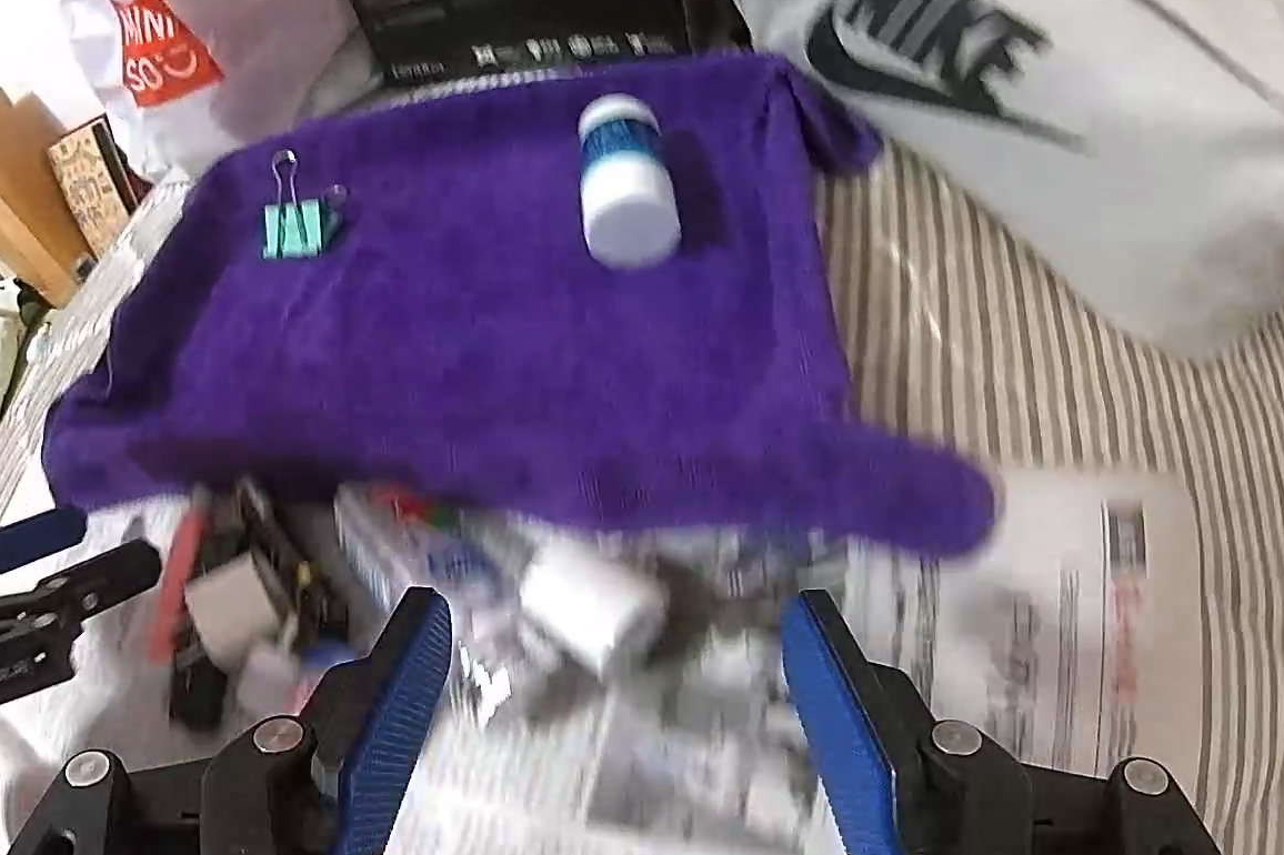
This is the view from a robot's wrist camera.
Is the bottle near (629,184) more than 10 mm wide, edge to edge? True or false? true
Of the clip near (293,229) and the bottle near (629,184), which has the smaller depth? It looks like the bottle is nearer.
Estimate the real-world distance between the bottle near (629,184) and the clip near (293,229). roughly 7.3 in
